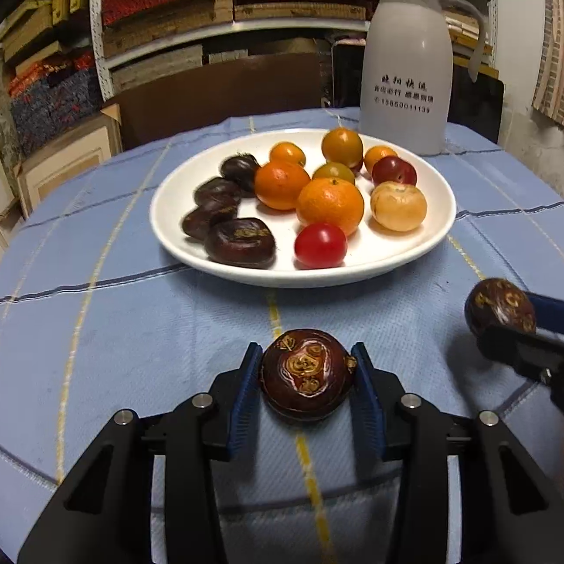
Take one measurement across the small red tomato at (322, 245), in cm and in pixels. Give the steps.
Real size ≈ 3.1 cm
Edges: (294, 245), (347, 245)
Size in pixels = 347 - 294 = 53 px
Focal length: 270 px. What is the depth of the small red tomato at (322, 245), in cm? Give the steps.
Distance = focal length · real size / size in pixels = 270 · 3.1 / 53 = 15.8 cm
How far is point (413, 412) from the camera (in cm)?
7.2
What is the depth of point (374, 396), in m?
0.083
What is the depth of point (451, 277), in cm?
17.5
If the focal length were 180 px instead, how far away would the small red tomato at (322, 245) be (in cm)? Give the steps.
Distance = focal length · real size / size in pixels = 180 · 3.1 / 53 = 10.5 cm
